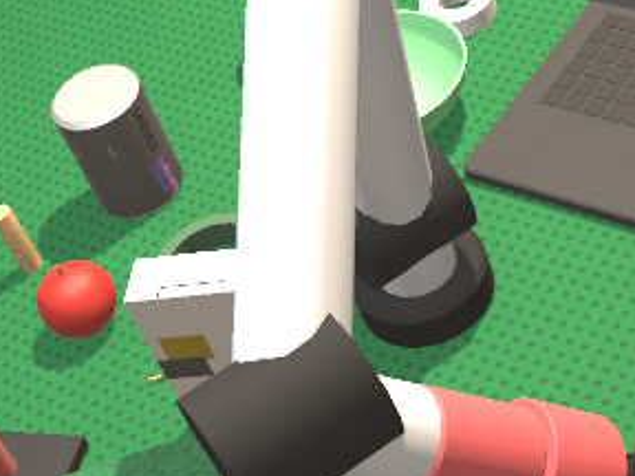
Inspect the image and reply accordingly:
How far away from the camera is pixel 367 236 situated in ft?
3.730

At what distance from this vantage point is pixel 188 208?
1388 millimetres

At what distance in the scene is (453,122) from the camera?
136.5 cm

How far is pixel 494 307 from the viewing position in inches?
47.94

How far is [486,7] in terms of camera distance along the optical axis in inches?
56.08

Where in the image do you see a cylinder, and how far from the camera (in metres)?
[16,239], 1.363 metres
